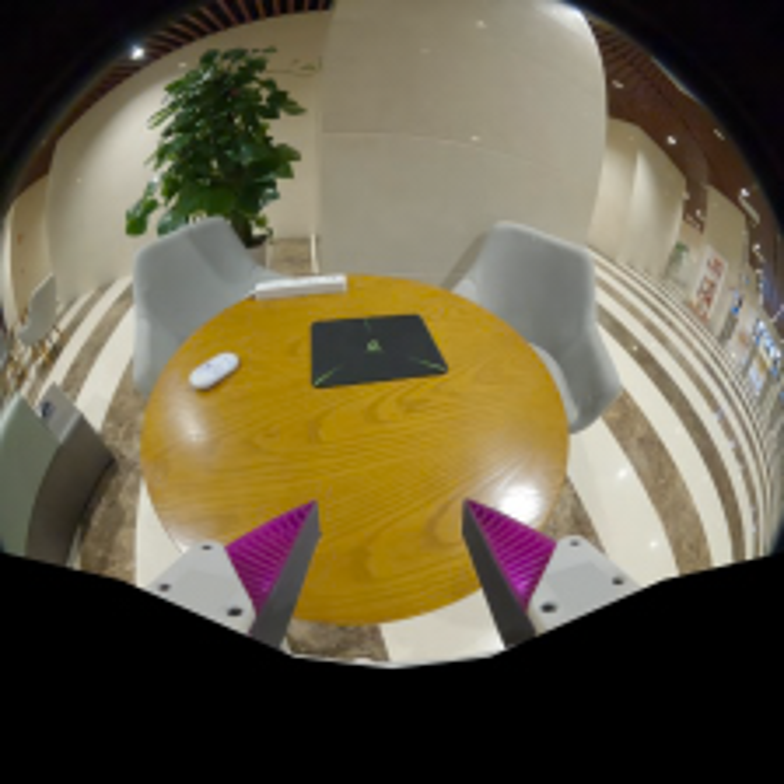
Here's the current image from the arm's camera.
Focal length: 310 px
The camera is 36.5 centimetres above the work surface.
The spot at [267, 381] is 0.0 centimetres above the work surface.
